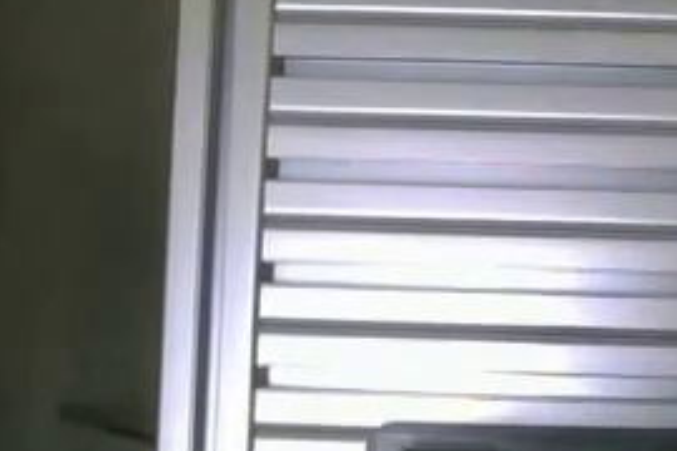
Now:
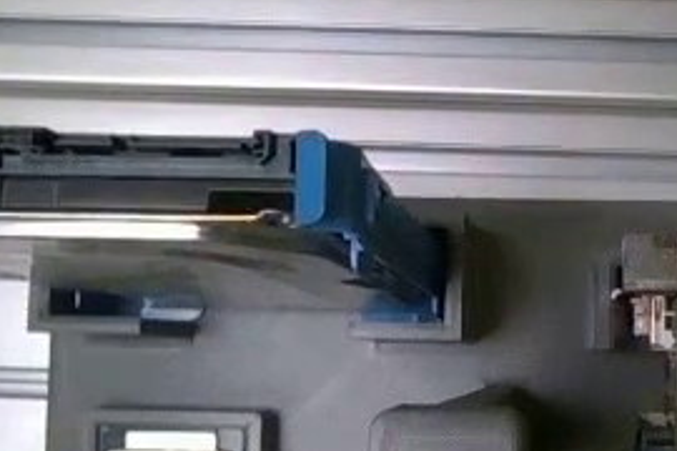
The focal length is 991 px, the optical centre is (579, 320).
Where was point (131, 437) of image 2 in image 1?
out of view
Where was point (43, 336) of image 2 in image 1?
out of view
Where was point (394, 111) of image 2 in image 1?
[662, 348]
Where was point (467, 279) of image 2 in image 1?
out of view
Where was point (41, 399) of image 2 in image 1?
out of view
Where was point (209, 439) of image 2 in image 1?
out of view
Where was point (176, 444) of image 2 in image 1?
out of view
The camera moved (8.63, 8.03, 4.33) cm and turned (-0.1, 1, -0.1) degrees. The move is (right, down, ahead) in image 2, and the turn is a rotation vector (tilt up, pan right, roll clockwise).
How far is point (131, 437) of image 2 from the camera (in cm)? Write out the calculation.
Match in image 1: out of view, so can't triangulate
Depth ≈ 30.7 cm
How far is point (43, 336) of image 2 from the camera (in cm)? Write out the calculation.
Match in image 1: out of view, so can't triangulate
Depth ≈ 32.6 cm
